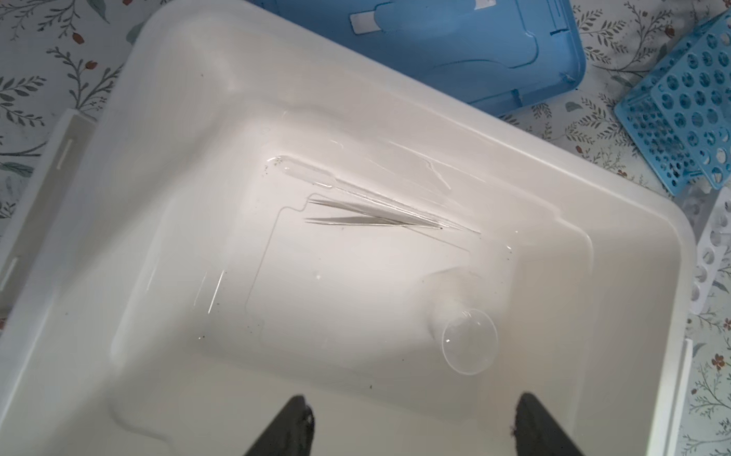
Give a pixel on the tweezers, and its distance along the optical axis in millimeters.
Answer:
[375, 220], 350 millimeters

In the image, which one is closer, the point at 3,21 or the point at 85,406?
the point at 85,406

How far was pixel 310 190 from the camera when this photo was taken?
0.345m

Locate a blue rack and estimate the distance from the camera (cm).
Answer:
(695, 83), 33.4 cm

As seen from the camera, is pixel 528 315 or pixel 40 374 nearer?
pixel 40 374

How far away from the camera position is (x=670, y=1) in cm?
40.2

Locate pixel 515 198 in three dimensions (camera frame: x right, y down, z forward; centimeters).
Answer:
(11.6, -2.1, 25.5)

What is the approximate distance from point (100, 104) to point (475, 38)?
1.180 feet

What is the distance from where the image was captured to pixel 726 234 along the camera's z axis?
1.112ft

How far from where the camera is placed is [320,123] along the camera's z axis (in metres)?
0.253

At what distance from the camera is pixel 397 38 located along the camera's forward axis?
0.355 metres

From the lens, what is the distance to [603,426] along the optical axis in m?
0.216

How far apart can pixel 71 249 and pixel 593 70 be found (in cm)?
49.0

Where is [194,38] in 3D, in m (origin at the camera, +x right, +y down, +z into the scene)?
(-0.080, -0.085, 0.176)

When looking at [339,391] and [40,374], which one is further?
[339,391]

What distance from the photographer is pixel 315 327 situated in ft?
1.114

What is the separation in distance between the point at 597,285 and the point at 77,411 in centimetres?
33.1

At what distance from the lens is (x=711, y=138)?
338 mm

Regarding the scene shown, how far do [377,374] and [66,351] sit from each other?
9.23 inches
